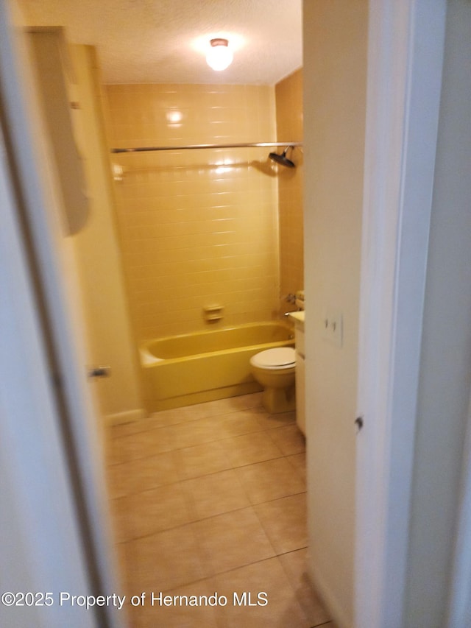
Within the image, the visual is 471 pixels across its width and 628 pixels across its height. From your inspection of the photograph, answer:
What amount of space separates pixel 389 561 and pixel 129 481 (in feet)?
5.41

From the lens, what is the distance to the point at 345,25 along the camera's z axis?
94 cm

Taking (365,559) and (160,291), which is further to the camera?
(160,291)

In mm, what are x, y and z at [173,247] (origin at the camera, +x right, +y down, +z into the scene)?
(-585, -630, 3465)

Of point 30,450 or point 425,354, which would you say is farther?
point 425,354

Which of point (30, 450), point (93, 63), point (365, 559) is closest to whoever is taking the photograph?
point (30, 450)

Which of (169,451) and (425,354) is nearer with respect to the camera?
(425,354)

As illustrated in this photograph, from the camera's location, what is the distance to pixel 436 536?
1098 millimetres

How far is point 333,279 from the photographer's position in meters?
1.16

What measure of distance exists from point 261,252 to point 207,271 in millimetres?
584

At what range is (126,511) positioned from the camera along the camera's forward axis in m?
2.03

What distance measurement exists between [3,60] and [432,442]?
127cm

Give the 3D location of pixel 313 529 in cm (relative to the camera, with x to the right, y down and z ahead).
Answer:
(32, 89, 151)

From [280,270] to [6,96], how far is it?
10.7 feet

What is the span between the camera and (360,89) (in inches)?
36.0

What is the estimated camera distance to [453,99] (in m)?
0.79

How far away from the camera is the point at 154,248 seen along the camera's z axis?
3424 mm

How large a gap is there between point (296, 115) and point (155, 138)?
4.05 ft

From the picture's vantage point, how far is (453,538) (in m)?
1.10

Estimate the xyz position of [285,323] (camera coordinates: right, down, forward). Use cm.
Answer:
(51, 10, 374)

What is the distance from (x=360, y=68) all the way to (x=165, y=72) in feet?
8.32

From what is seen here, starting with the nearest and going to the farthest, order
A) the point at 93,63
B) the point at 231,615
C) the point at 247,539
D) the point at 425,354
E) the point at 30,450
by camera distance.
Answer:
the point at 30,450 → the point at 425,354 → the point at 231,615 → the point at 247,539 → the point at 93,63

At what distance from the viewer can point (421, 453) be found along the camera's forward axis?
1006mm
